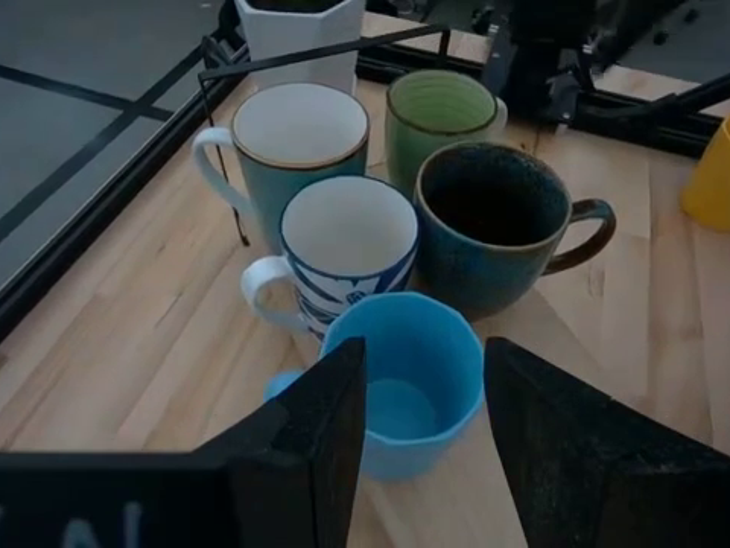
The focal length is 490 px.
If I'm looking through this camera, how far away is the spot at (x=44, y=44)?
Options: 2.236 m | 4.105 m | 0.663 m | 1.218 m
2.236 m
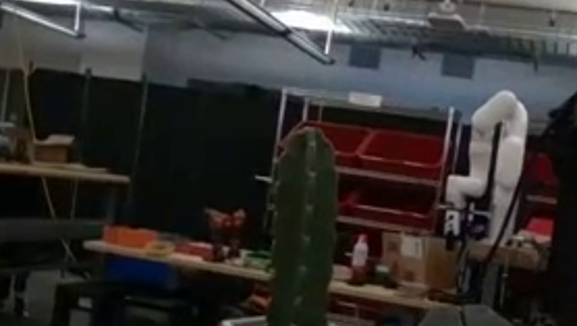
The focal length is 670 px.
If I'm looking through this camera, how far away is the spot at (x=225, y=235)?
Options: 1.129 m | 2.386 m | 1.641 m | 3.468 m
3.468 m
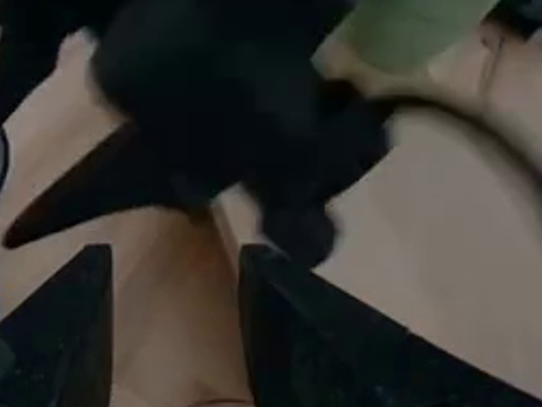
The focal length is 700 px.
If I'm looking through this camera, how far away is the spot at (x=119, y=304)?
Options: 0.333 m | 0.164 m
0.333 m
